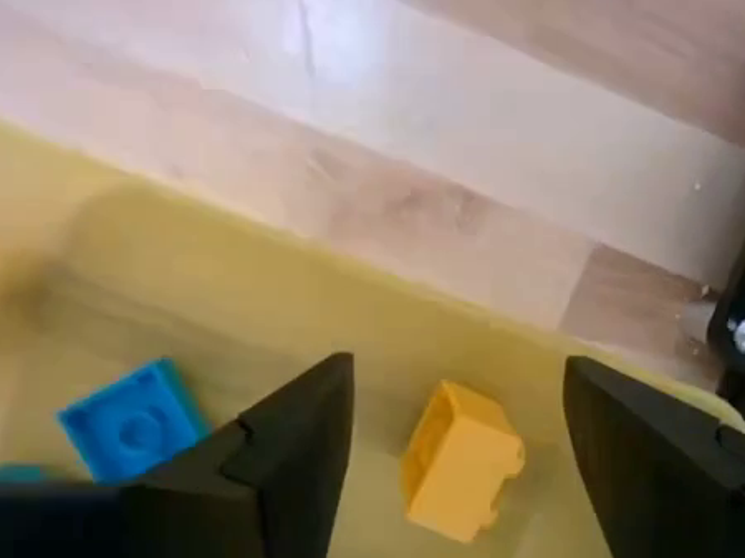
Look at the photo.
If this image were mirrored left-to-right, would the yellow block near (x=464, y=456) then be to the right or left of the blue block near (x=136, y=423)?
Answer: Left.
To move the blue block near (x=136, y=423) farther from the frame's centre, would a right or left pan of the camera help?
Answer: Right.
